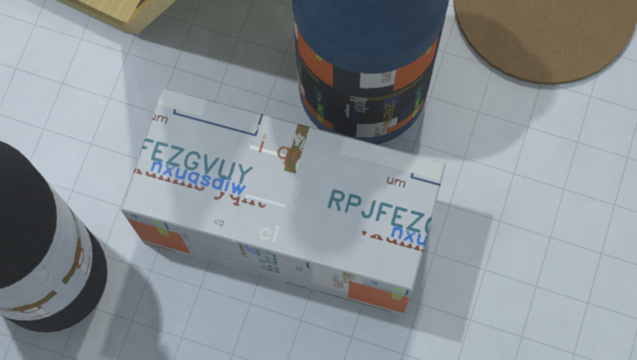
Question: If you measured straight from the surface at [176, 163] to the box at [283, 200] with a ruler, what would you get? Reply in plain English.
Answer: A straight line from the surface at [176, 163] to the box at [283, 200] would be 5.3 centimeters long.

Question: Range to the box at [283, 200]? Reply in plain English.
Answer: Seen from the camera, the box at [283, 200] lies at a depth of 53.5 centimeters.

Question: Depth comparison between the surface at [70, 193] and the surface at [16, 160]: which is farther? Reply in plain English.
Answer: Looking at the surface at [70, 193] and the surface at [16, 160], the one further back is the surface at [70, 193].

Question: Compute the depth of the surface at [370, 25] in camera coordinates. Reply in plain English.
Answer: In this image, the depth of the surface at [370, 25] is roughly 48.4 centimeters.

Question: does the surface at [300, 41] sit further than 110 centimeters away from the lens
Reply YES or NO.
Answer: NO

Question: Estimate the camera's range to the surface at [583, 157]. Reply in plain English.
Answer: The surface at [583, 157] lies at roughly 61.2 centimeters from the camera.

